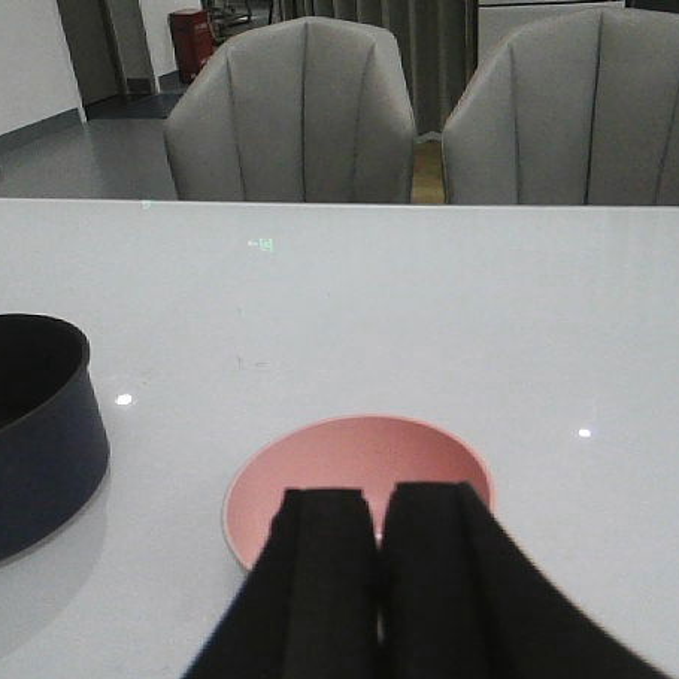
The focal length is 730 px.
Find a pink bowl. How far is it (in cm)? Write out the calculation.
Pixel: (366, 455)
Edges: (223, 509), (470, 450)
Size in the image = √((470 − 223)² + (509 − 450)²) = 254 px
Actual size ≈ 13.6 cm
Distance from the camera = focal length × actual size ÷ size in the image = 730 × 13.6 ÷ 254 = 39.1 cm
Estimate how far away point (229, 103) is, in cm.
136.5
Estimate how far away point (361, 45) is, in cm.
131.0
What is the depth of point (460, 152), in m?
1.195
